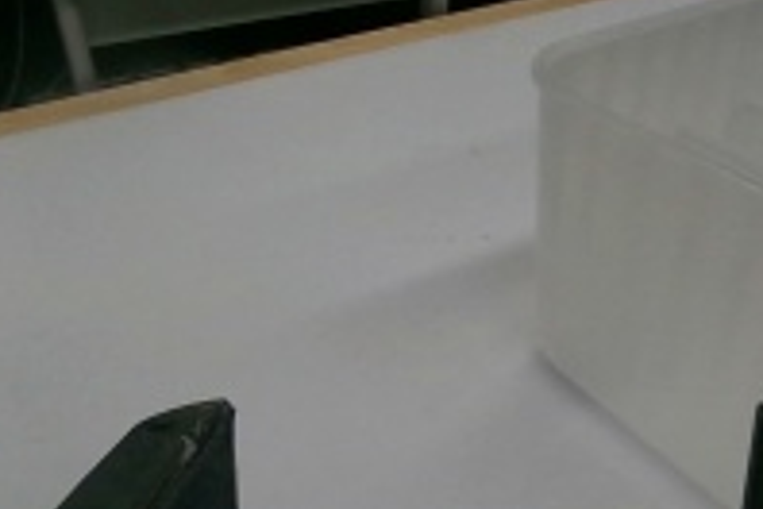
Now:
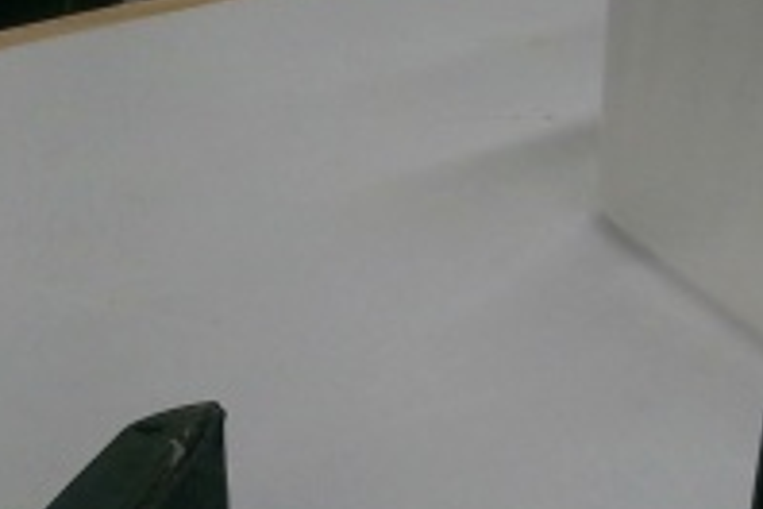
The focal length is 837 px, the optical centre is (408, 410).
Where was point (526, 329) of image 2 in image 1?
[459, 494]
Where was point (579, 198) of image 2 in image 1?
[519, 332]
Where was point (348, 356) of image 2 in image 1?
out of view
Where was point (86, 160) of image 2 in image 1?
out of view
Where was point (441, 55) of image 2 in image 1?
[376, 167]
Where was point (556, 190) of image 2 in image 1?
[495, 324]
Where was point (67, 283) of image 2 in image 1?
out of view
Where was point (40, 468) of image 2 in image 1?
out of view
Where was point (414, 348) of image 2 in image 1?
out of view
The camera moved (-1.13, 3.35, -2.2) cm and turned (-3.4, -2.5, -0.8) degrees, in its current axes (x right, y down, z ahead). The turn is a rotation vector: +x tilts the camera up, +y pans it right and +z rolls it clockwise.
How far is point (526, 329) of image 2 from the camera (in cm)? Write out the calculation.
In image 1: (459, 494)
Lens distortion: small
With the camera's turn undone = (459, 494) rotated by (3.4, 2.5, 0.8) degrees = (495, 445)
Disparity in y = 445 - 329 = 116 px
Pixels from centre = 445 - 410 = 35 px
Depth = (focal length · move down - pixels from centre · move ahead) / disparity = (837 · 3.35 - 35 · (-2.2)) / 116 = (2803.95 - (-77)) / 116 = 2880.95 / 116 = 24.8 cm
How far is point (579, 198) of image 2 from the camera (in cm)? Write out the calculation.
In image 1: (519, 332)
Lens distortion: small
With the camera's turn undone = (519, 332) rotated by (3.4, 2.5, 0.8) degrees = (559, 283)
Disparity in y = 283 - 198 = 85 px
Pixels from centre = 283 - 410 = -127 px
Depth = (focal length · move down - pixels from centre · move ahead) / disparity = (837 · 3.35 - (-127) · (-2.2)) / 85 = (2803.95 - 279.4) / 85 = 2524.55 / 85 = 29.7 cm
